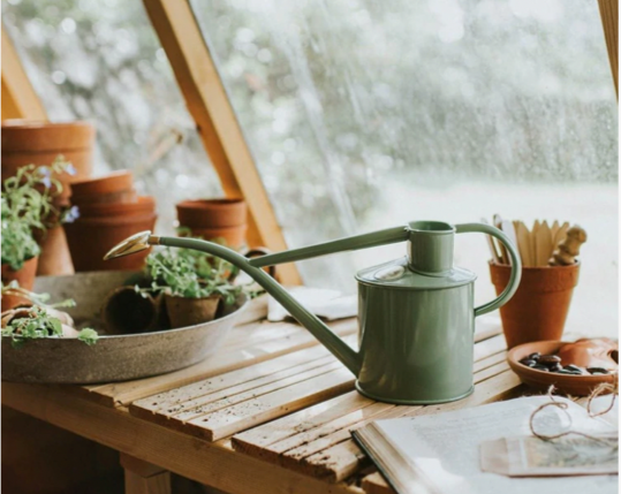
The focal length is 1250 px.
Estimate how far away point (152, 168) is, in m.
1.93
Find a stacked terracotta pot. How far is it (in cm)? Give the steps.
Position in the image: (107, 221)
Edges: (90, 270), (126, 171)
Apparent size = √((126 − 90)² + (270 − 171)²) = 105 px
Real size ≈ 13.6 cm
Distance = focal length × real size ÷ apparent size = 1250 × 13.6 ÷ 105 = 161.9 cm
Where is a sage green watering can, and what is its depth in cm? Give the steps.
Position in the image: (389, 308)
Edges: (123, 242), (472, 332)
Apparent size = √((472 − 123)² + (332 − 242)²) = 360 px
Real size ≈ 33.3 cm
Distance = focal length × real size ÷ apparent size = 1250 × 33.3 ÷ 360 = 115.6 cm
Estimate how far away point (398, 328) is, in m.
1.15
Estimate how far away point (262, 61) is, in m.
1.67
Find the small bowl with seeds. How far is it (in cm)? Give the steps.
Position in the image: (566, 364)
Edges: (509, 364), (616, 365)
Apparent size = √((616 − 509)² + (365 − 364)²) = 107 px
Real size ≈ 10.3 cm
Distance = focal length × real size ÷ apparent size = 1250 × 10.3 ÷ 107 = 120.3 cm
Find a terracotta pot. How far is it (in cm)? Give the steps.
Position in the image: (104, 240)
Edges: (69, 249), (152, 229)
Apparent size = √((152 − 69)² + (249 − 229)²) = 85 px
Real size ≈ 11.0 cm
Distance = focal length × real size ÷ apparent size = 1250 × 11.0 ÷ 85 = 161.8 cm
